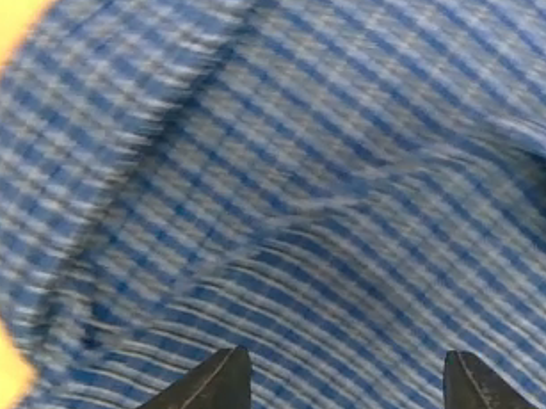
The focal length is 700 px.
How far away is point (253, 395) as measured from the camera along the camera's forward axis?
0.177 metres

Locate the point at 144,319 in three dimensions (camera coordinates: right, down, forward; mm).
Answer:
(-32, 29, 179)

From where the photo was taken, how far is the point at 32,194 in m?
0.178

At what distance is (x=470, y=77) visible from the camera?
17.1cm

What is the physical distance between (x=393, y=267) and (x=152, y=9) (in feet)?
0.277

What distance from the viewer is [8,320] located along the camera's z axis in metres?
0.180

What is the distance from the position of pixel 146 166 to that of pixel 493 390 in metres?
0.105

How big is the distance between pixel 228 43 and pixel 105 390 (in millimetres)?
89

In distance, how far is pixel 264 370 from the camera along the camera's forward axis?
0.178 m

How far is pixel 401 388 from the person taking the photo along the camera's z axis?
0.577 feet

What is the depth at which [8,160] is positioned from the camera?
18.0 centimetres

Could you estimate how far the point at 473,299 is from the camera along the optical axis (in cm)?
17.3

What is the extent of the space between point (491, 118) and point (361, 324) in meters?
0.061

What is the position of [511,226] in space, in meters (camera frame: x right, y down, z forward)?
(0.060, 0.005, 0.171)

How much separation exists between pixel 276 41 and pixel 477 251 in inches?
2.82

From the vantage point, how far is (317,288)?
0.175 m

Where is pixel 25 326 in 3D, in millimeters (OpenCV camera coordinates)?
(-61, 31, 180)
